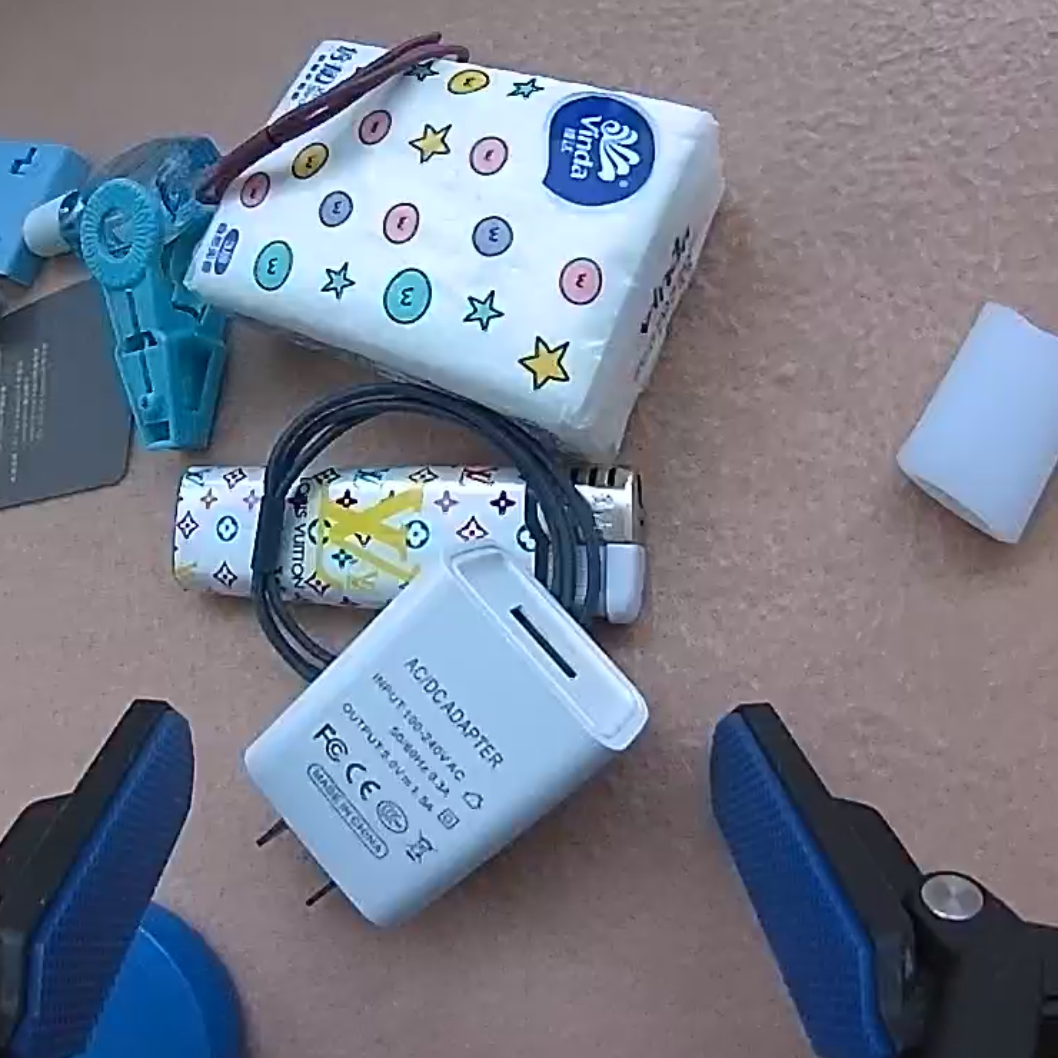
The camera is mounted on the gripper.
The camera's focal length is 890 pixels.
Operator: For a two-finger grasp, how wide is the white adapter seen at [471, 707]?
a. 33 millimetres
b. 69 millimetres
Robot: a
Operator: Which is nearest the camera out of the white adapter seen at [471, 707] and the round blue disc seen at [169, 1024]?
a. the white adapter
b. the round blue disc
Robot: a
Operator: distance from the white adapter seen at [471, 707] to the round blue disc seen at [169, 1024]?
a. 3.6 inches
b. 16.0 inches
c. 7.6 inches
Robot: a
